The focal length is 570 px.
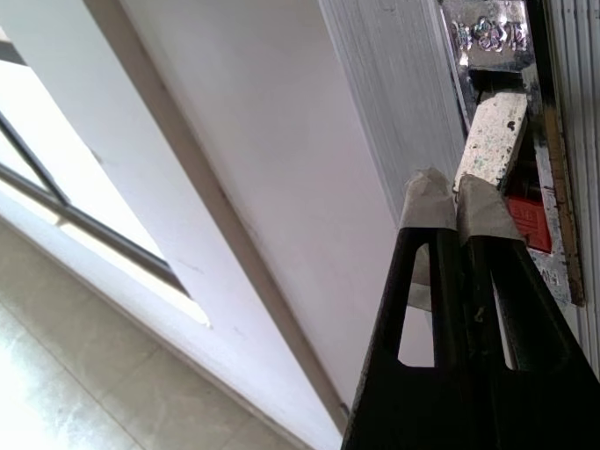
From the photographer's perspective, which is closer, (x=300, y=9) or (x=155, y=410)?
(x=300, y=9)

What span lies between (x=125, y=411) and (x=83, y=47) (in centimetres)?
161.4

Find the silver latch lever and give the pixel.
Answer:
(496, 134)

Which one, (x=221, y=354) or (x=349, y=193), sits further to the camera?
(x=221, y=354)

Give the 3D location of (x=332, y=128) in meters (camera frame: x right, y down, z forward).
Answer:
(0.033, -0.095, 0.562)

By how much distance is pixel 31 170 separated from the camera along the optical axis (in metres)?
2.304

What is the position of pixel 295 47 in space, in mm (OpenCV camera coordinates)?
(-3, -159, 517)

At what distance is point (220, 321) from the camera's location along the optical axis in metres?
1.368

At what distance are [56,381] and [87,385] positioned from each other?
0.551 ft

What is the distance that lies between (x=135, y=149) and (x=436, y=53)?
0.903 metres

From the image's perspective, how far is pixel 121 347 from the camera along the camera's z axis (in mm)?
2438

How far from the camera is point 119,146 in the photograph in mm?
1026

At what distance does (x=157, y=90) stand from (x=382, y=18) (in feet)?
2.368

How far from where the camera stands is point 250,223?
91.0 centimetres

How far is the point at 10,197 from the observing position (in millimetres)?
2672

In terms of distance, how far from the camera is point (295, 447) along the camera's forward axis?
175.2 cm

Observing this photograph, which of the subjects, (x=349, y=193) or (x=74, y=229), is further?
(x=74, y=229)

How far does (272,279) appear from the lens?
1.015 meters
